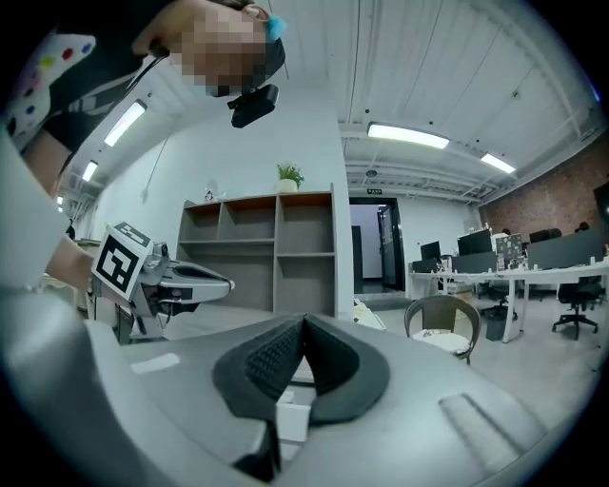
Can you see whether the small potted plant at (287, 176) or the point at (370, 284) is farther from the camera? Answer in JSON. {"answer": "point at (370, 284)"}
How far is the point at (197, 188) from me, looking through this camera? I need it in feet. No need to be exact. Answer in JSON. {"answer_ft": 3}
Give the 3D distance separating the small potted plant at (287, 176) and the point at (359, 127). I need it in feet. No need to be exact. Answer in JSON. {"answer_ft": 6}
Tell me the distance from the viewpoint to the point at (344, 318). I need it in feet. No need to be exact. Answer in JSON. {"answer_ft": 2}
what is distance of the point at (428, 179) to the camera
I need it in feet. No need to be exact. Answer in JSON. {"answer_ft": 8}
What depth does the camera see the point at (235, 193) at? I need it in feet. No need to be exact. Answer in JSON. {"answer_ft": 3}
What's the straight distance from the point at (197, 188) over to the point at (361, 262)? I need it in feet. No need to be exact. Answer in JSON. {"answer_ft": 12}
